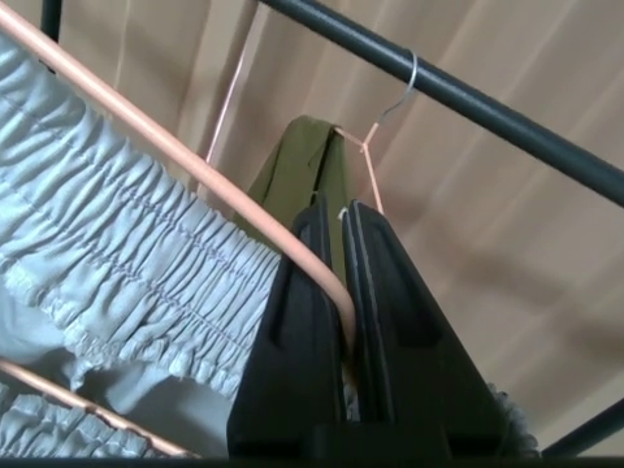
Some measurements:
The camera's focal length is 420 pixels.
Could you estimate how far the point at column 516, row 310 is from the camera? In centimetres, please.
~61.8cm
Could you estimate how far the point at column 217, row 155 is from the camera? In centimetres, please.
~67.2cm
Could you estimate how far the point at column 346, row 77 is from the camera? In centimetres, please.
~53.1cm
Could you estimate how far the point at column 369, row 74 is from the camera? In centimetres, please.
~51.8cm
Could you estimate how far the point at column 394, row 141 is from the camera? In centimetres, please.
~55.4cm
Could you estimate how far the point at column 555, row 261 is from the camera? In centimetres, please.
~55.9cm
